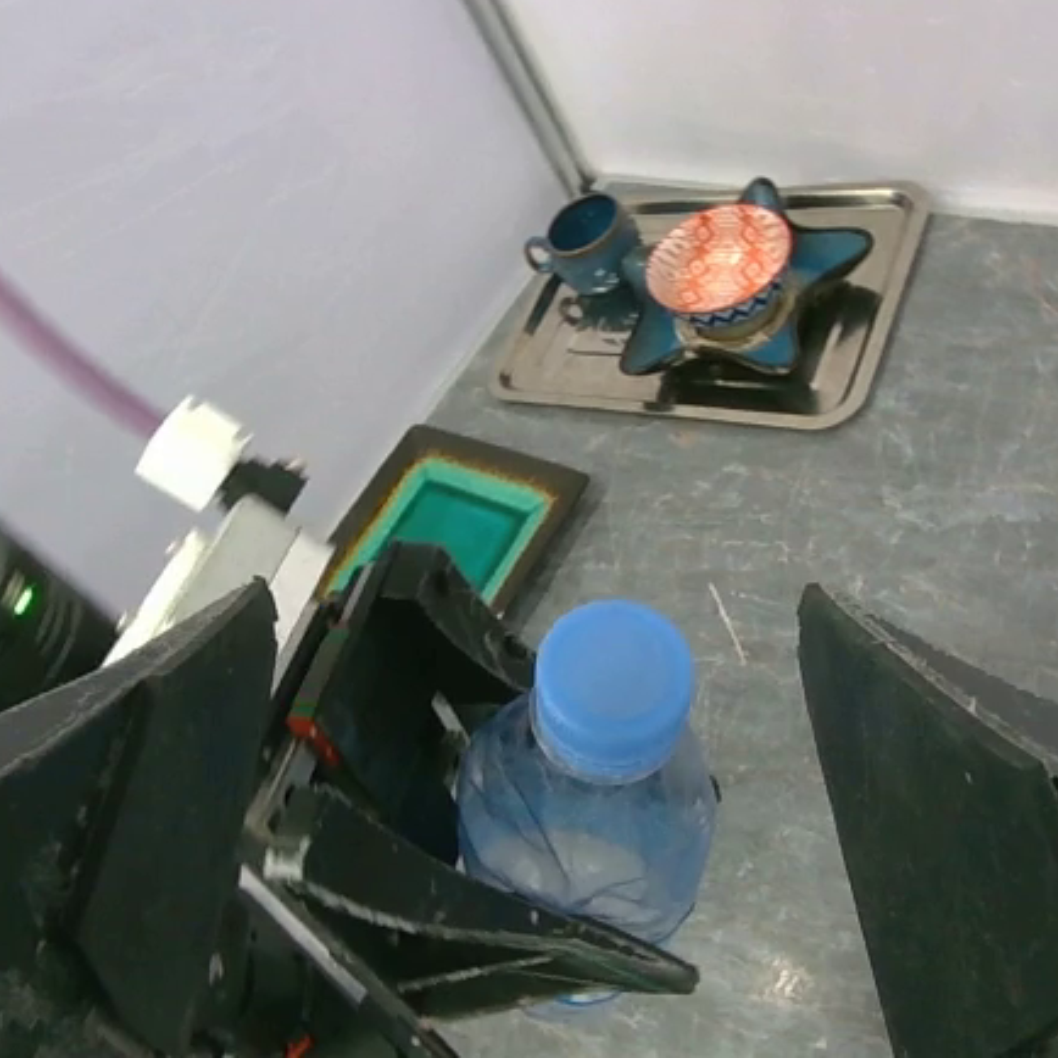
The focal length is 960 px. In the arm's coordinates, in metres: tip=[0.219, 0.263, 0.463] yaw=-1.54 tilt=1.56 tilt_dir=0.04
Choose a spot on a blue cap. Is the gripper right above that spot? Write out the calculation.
Blue cap: pixel (615, 666)
Where the gripper would land: (658, 737)
Offset right in the image ≈ -0.006 m
Offset up in the image ≈ 0.014 m
Image right, in the arm's axes = (cos(yaw), sin(yaw)) = (cos(-1.54), sin(-1.54)) = (0.031, -1.000)
Image up, in the arm's axes = (-sin(yaw), cos(yaw)) = (1.000, 0.031)
Move = offset right × image right + offset up × image up = -0.006 × (0.031, -1.000) + 0.014 × (1.000, 0.031) = (0.014, 0.006) m
Target = tip + move = (0.219, 0.263) + (0.014, 0.006) = (0.233, 0.269) m
Length of the move = √(0.014² + 0.006²) = 0.015 m
Lined up (within 0.02 m)? 0.015 < 0.02, so yes
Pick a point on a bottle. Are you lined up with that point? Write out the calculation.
Bottle: pixel (549, 800)
Where the gripper would land: (658, 737)
Offset right in the image ≈ -0.043 m
Offset up in the image ≈ 0.008 m (as if seen from straight overhead; perspective puts the point's pixel below the landing spot)
Image right, in the arm's axes = (cos(yaw), sin(yaw)) = (cos(-1.54), sin(-1.54)) = (0.031, -1.000)
Image up, in the arm's axes = (-sin(yaw), cos(yaw)) = (1.000, 0.031)
Move = offset right × image right + offset up × image up = -0.043 × (0.031, -1.000) + 0.008 × (1.000, 0.031) = (0.007, 0.043) m
Target = tip + move = (0.219, 0.263) + (0.007, 0.043) = (0.226, 0.306) m
Length of the move = √(0.007² + 0.043²) = 0.044 m
Lined up (within 0.02 m)? 0.044 ≥ 0.02, so no
